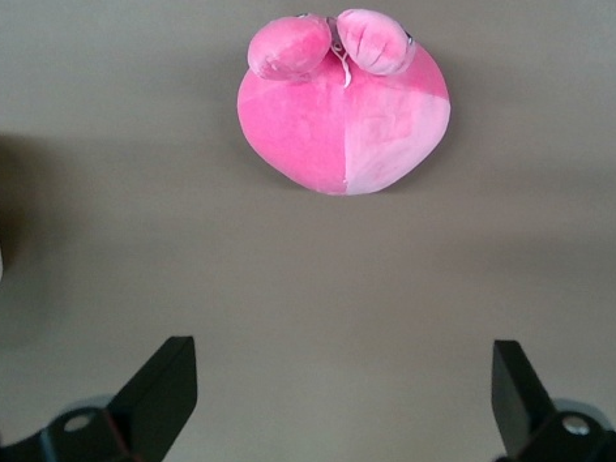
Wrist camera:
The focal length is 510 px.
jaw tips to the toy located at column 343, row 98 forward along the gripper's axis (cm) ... 21.4
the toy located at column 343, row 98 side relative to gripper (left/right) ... left
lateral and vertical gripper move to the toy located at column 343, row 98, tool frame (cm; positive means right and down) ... [-1.6, -8.7]
